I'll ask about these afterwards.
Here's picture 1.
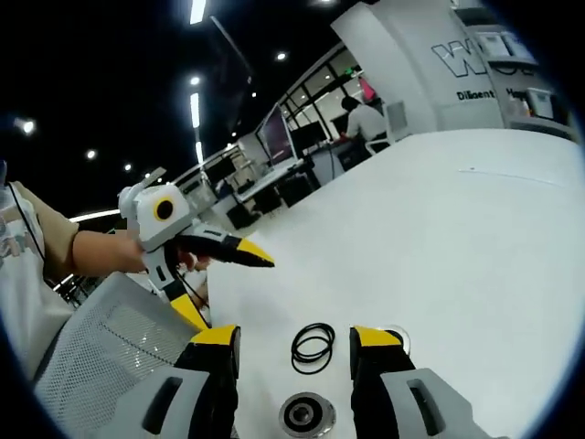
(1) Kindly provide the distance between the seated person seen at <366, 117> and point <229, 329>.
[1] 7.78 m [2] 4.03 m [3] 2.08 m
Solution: 3
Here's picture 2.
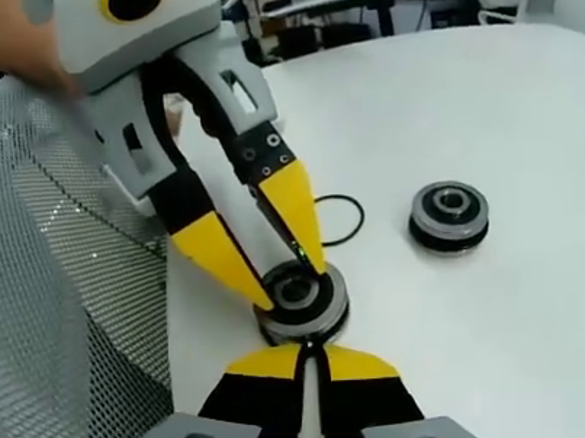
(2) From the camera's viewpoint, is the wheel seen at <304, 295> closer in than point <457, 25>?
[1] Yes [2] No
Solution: 1
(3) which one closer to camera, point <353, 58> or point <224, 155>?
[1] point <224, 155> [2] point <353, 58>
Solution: 1
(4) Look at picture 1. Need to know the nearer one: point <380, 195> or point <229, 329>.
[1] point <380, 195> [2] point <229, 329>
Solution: 2
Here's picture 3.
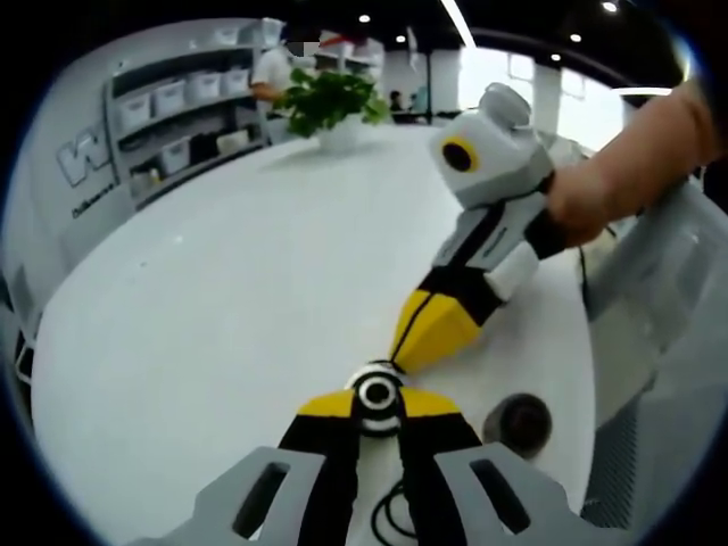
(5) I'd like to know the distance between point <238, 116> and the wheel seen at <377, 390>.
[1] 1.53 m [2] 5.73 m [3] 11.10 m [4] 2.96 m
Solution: 4
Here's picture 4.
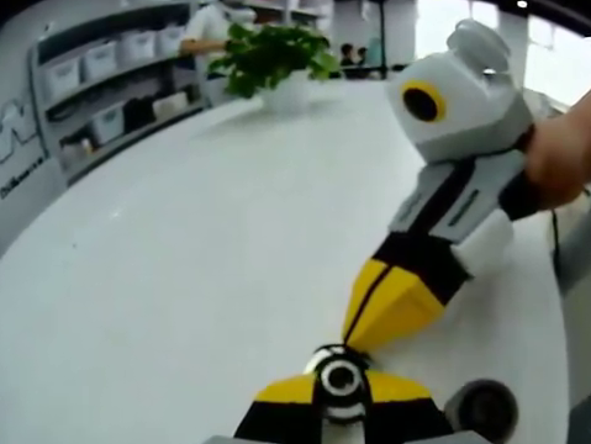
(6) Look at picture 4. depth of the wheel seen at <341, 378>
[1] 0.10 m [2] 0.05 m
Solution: 1
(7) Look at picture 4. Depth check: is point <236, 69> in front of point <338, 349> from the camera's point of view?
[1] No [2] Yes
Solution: 1
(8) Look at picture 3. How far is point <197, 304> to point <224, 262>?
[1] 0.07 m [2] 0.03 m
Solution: 1
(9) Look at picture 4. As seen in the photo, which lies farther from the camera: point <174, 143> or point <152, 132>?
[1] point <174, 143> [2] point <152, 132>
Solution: 2
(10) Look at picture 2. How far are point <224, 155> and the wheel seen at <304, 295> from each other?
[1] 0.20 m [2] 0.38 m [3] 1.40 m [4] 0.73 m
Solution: 1
